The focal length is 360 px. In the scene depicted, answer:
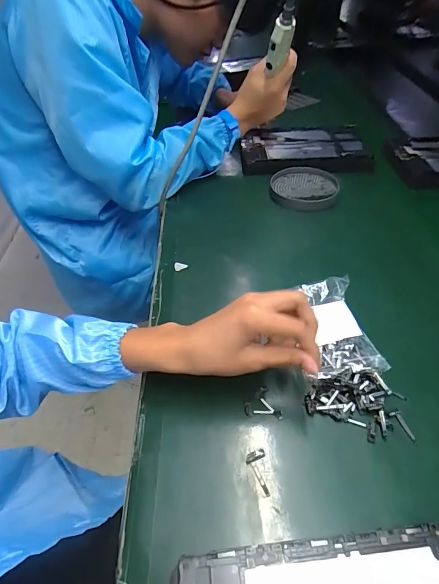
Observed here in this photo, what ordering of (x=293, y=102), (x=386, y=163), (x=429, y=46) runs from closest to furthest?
(x=386, y=163), (x=293, y=102), (x=429, y=46)

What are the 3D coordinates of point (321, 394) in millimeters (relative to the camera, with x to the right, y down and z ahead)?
(100, 101, 353)

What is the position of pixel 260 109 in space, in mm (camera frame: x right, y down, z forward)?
(77, -341, 672)

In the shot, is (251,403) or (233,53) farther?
(233,53)

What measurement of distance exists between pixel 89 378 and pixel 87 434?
2.859 feet

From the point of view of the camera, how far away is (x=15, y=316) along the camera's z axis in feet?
1.24

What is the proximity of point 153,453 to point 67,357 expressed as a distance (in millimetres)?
117

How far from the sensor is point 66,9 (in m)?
0.50

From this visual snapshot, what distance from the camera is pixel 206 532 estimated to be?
11.01 inches

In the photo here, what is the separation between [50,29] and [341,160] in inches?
20.28

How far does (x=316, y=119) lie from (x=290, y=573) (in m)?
0.83

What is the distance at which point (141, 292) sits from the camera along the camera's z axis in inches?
31.70

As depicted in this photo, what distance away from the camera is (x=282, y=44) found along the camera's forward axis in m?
0.58

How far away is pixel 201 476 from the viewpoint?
30.9cm

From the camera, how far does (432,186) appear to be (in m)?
0.67

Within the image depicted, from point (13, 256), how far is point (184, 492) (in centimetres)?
169.3

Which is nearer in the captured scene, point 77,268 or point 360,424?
point 360,424

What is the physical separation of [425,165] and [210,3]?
0.47 meters

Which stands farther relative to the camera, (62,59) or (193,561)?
(62,59)

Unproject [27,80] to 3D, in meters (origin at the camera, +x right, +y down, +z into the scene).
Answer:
(-0.301, -0.333, 0.567)

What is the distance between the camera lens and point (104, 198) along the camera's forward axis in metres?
0.68

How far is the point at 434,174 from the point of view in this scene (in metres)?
0.66

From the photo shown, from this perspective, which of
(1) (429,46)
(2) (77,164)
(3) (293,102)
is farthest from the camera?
(1) (429,46)
